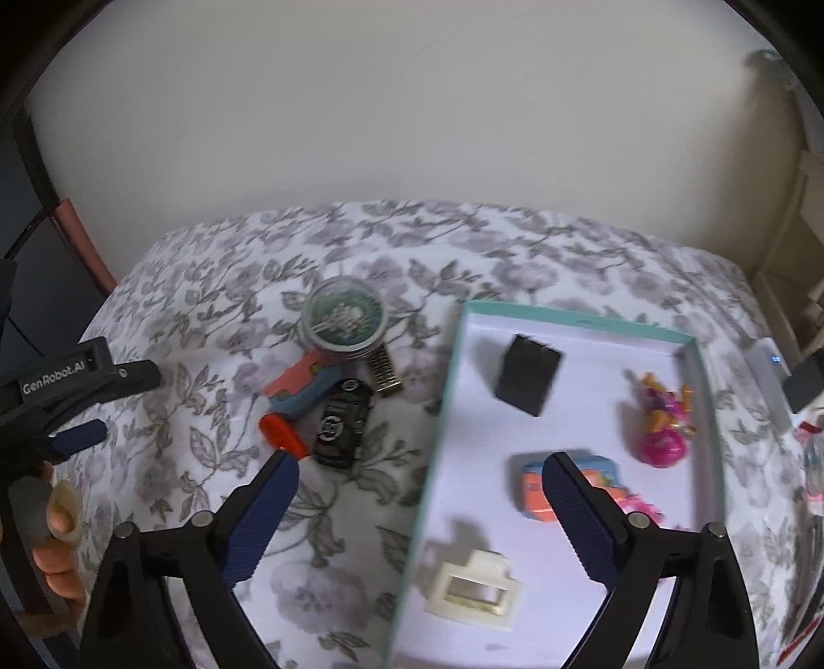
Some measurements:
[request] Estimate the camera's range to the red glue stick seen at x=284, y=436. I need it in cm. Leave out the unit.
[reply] 22.2
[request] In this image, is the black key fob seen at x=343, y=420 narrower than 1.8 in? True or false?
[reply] true
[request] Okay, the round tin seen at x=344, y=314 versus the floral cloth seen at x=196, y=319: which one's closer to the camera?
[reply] round tin
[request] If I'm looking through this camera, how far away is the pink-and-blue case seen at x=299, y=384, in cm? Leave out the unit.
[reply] 25.0
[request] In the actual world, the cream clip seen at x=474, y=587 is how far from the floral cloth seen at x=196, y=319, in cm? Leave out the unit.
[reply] 43.4
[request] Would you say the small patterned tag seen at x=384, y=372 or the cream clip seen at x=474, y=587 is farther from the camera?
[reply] small patterned tag
